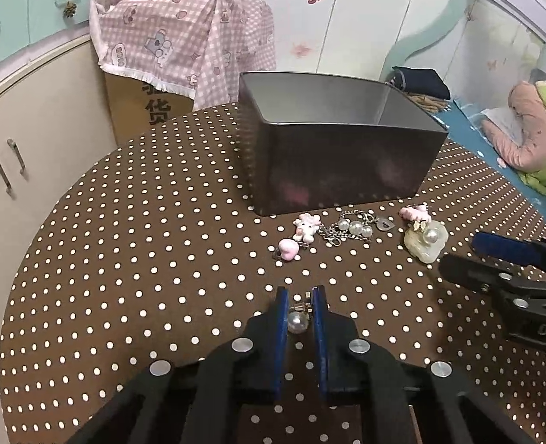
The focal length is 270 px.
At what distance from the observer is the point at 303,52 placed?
4.225 ft

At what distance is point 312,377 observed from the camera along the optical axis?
112mm

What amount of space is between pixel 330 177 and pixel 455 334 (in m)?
0.130

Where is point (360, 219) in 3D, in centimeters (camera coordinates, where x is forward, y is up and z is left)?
(18.5, 0.2, -6.3)

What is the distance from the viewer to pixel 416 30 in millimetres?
1073

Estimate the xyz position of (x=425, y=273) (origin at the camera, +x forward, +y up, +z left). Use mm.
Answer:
(157, -34, -102)

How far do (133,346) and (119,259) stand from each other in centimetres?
5.6

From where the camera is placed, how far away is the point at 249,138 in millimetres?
167

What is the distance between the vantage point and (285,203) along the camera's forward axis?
17.5 centimetres

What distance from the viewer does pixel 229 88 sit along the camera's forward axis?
80.7 centimetres

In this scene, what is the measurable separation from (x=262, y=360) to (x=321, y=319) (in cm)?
2.8

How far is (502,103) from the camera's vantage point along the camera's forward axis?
1247mm

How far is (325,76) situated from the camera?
202 mm

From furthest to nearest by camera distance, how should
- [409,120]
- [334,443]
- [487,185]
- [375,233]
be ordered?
[487,185]
[409,120]
[375,233]
[334,443]

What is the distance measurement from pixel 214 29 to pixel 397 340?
0.800 metres

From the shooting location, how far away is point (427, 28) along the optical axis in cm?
103.2

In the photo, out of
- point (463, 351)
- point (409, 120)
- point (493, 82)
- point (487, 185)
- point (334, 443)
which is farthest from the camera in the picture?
point (493, 82)

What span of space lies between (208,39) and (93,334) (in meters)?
0.755

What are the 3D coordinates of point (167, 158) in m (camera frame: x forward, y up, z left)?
(0.216, 0.055, 0.093)

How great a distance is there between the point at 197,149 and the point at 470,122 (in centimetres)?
167.6

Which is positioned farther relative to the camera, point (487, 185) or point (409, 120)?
point (487, 185)

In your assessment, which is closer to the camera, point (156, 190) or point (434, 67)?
point (156, 190)

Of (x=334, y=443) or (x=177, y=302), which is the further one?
(x=177, y=302)
